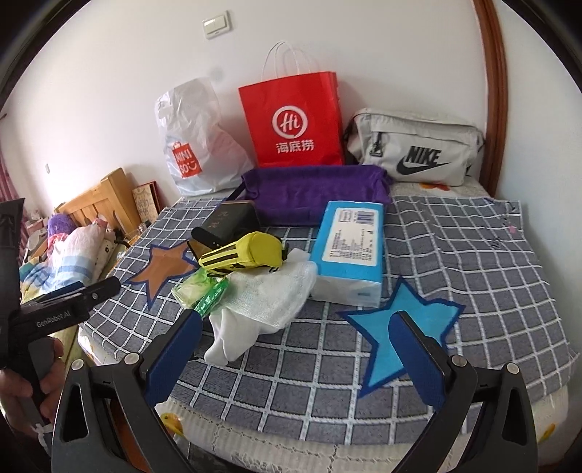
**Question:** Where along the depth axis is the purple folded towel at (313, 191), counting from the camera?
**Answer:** 501 mm

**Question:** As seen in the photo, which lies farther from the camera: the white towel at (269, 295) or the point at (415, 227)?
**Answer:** The point at (415, 227)

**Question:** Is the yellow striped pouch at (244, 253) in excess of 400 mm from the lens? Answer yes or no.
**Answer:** No

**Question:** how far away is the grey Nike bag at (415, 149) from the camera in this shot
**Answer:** 432 mm

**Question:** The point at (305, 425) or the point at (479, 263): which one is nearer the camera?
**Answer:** The point at (305, 425)

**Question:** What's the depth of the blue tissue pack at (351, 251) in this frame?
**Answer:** 265 mm

